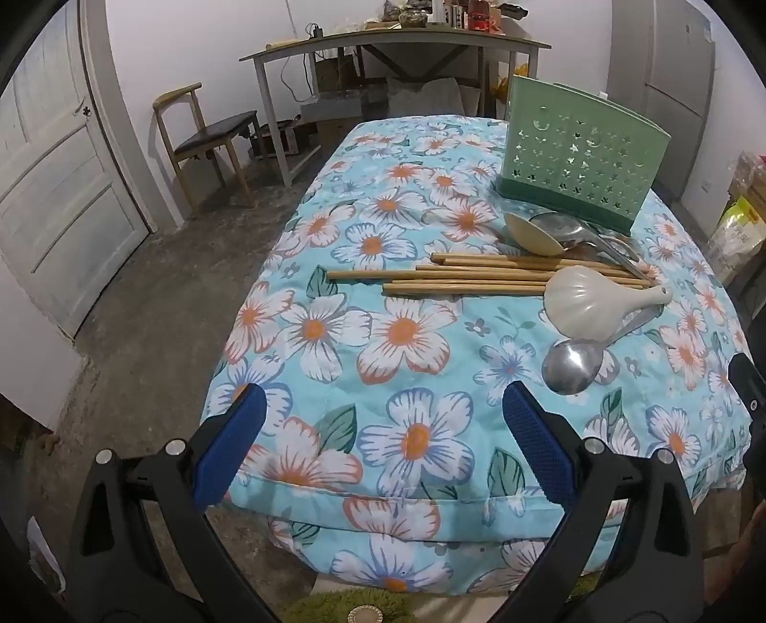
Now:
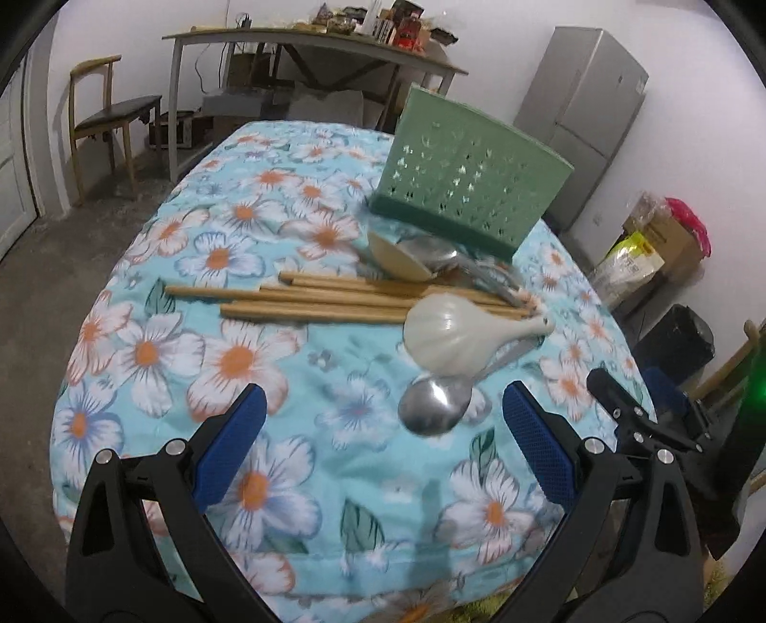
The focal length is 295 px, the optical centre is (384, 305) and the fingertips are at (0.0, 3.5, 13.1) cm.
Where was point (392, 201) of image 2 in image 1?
[517, 184]
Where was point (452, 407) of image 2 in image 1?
[586, 369]
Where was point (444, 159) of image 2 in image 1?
[556, 140]
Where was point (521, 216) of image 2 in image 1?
[633, 189]
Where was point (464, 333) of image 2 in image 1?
[594, 302]
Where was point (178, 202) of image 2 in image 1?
[317, 202]
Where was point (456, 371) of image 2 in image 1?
[588, 337]
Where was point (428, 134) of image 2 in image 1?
[538, 117]
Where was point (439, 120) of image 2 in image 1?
[545, 103]
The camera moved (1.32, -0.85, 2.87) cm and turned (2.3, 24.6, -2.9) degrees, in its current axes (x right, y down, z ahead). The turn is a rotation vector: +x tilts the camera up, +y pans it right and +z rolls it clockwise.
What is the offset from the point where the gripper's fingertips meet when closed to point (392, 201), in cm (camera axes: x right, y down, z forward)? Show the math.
In image 1: (517, 184)
Lens distortion: too large to triangulate
Estimated depth ≈ 29.5 cm
Right of the camera ≈ 0.8 cm
Down from the camera ≈ -10.8 cm
From the fingertips = (right, down, depth) - fingertips = (0.8, -10.8, 29.5) - (0.0, 3.5, 13.1) = (0.8, -14.3, 16.4) cm
Between the fingers? no
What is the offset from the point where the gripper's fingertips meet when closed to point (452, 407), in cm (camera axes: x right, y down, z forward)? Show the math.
In image 1: (586, 369)
Lens distortion: too large to triangulate
Estimated depth ≈ 17.0 cm
Right of the camera ≈ 4.2 cm
Down from the camera ≈ 6.3 cm
From the fingertips = (right, down, depth) - fingertips = (4.2, 6.3, 17.0) - (0.0, 3.5, 13.1) = (4.2, 2.8, 3.9) cm
Between the fingers? no
